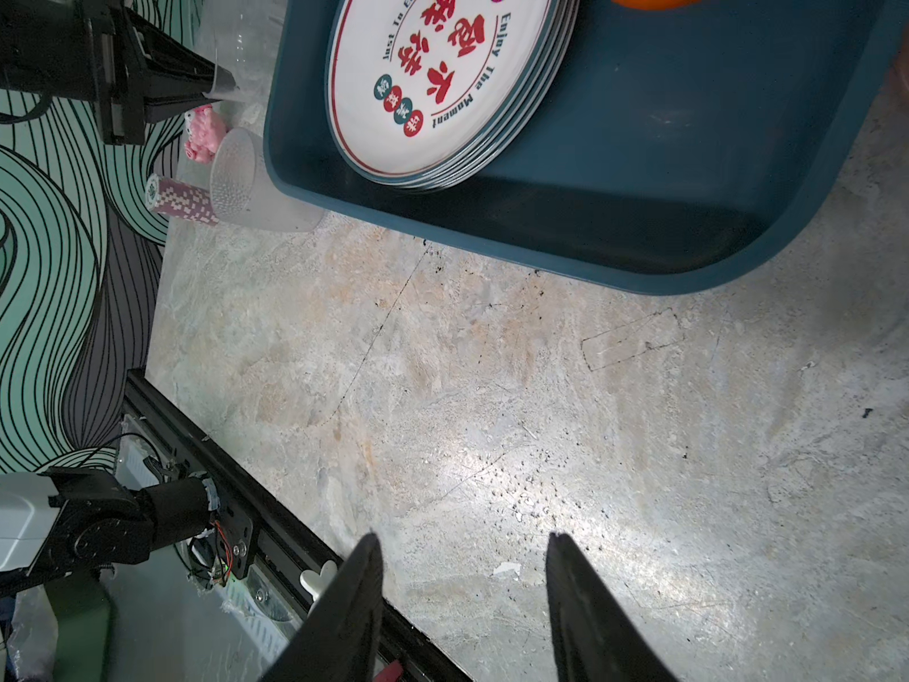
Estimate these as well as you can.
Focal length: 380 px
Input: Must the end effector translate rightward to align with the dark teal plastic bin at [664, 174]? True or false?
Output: True.
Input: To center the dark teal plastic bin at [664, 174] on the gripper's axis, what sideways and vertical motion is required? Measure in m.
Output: Right 0.115m, up 0.067m.
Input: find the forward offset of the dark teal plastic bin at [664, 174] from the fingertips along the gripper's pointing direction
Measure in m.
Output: 0.165m.
